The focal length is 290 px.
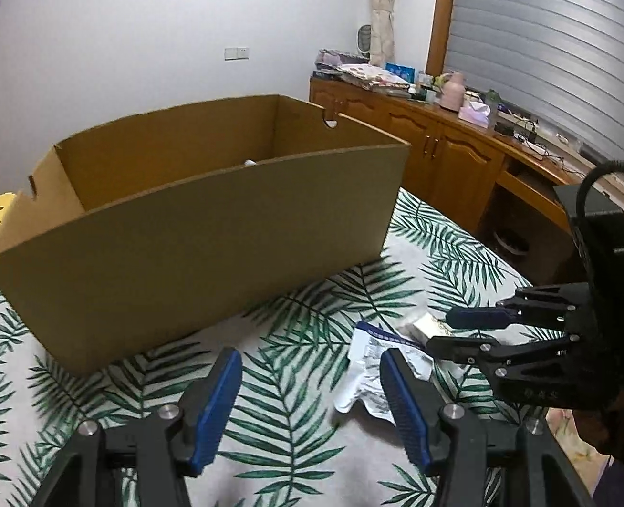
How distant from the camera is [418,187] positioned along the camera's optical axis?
154.3cm

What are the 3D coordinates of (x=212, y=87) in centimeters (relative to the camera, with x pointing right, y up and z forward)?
(-66.8, 114.0, 167.5)

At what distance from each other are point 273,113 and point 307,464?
0.402 meters

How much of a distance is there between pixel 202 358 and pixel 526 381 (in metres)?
0.210

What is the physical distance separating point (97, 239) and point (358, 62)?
7.301ft

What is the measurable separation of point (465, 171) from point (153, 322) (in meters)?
1.438

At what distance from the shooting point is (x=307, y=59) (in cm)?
189.6

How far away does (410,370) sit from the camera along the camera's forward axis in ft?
0.318

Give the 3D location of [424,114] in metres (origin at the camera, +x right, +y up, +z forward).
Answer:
(0.581, 0.739, 1.333)

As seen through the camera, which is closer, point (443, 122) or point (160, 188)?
point (160, 188)

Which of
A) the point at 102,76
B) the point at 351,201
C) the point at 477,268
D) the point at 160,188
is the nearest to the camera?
the point at 160,188

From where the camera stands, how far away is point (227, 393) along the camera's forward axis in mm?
95

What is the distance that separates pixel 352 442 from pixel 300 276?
0.137 metres

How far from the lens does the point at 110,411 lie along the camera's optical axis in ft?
0.479

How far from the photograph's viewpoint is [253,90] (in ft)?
6.081

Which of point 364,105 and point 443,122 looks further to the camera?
point 364,105

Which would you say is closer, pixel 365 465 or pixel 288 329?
pixel 365 465

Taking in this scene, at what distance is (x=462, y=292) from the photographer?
0.274 metres

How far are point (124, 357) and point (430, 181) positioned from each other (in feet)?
5.139

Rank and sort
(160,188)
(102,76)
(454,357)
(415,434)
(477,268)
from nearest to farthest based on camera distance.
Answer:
(415,434) < (160,188) < (454,357) < (477,268) < (102,76)

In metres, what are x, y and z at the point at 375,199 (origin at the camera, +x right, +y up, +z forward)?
(0.052, 0.045, 0.237)

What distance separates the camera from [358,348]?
0.204m

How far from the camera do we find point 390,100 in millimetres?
1483
